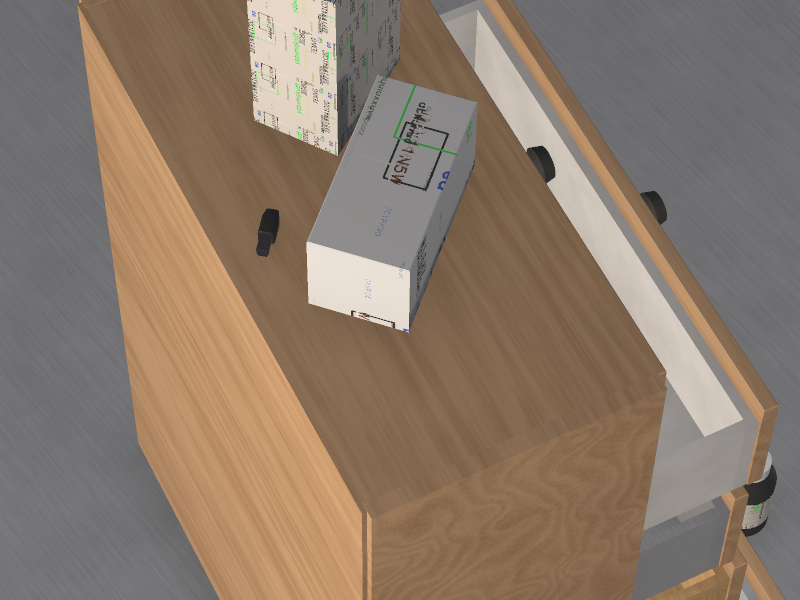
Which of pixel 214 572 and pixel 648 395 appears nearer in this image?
pixel 648 395

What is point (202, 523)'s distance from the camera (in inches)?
93.08

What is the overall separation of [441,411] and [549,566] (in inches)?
7.78

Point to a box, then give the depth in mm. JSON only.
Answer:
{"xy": [391, 203], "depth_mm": 1822}

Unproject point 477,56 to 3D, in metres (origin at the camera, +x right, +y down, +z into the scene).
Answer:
(0.059, -0.186, 2.232)

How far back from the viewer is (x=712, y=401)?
80.53 inches

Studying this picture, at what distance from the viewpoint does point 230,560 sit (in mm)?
2308

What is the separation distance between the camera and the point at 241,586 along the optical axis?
230.8cm

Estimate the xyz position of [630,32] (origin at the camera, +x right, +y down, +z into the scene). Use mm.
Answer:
(217, -252, 2753)

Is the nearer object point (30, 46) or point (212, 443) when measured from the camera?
point (212, 443)

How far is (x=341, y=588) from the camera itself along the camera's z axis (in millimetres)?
1937

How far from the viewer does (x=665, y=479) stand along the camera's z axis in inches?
78.74

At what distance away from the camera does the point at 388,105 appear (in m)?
1.862

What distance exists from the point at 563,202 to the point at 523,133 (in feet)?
0.212

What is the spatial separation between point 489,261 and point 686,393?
10.56 inches

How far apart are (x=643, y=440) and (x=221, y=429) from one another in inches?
14.66

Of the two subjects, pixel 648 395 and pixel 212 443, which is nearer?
pixel 648 395

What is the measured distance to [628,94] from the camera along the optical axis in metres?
2.715
